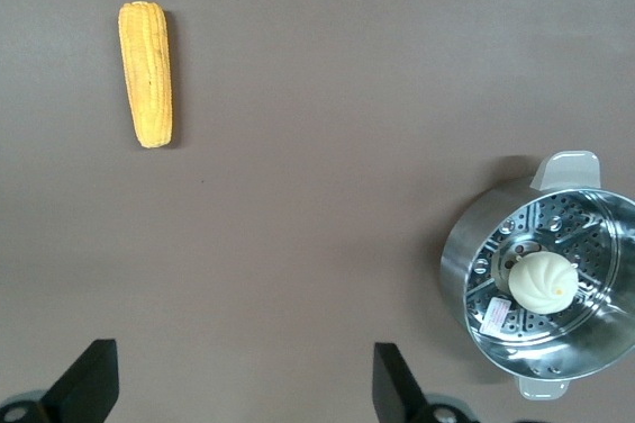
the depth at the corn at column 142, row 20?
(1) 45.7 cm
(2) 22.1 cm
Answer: 1
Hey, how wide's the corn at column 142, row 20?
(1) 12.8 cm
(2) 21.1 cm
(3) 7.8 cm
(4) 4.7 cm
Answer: 4
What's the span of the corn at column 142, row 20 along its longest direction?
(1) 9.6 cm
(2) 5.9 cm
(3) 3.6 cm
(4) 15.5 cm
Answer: 4
